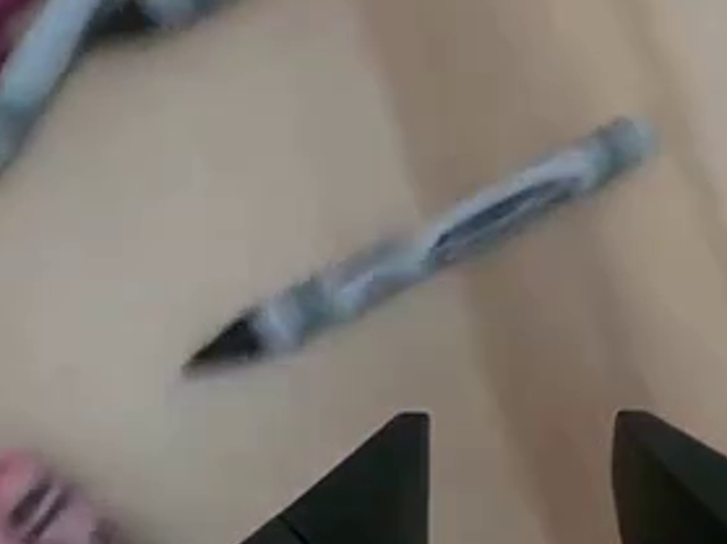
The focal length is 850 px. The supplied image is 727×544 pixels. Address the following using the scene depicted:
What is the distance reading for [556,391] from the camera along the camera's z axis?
0.15m

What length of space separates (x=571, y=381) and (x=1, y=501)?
10.1 centimetres

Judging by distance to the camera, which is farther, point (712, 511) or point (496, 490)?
point (496, 490)

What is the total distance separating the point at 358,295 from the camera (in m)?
0.15

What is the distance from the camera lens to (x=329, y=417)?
0.15 meters

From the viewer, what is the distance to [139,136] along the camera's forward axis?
0.16 metres

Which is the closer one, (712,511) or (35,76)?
(712,511)

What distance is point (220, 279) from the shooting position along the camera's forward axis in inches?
6.12

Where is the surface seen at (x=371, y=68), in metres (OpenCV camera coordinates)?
(0.002, -0.038, 0.160)

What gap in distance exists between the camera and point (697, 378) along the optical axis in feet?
0.49

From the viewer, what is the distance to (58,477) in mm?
152

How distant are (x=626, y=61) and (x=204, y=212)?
84mm

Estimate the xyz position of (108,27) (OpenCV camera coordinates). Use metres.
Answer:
(-0.046, -0.044, 0.159)

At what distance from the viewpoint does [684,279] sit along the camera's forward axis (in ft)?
0.50

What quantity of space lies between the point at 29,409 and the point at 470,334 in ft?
0.26

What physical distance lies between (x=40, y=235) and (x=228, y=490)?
0.06 metres

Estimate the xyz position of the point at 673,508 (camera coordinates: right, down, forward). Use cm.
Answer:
(3.2, 2.4, 8.3)

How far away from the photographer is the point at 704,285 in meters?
0.15

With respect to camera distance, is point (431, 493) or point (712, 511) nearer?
point (712, 511)

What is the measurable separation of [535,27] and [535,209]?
0.04 m
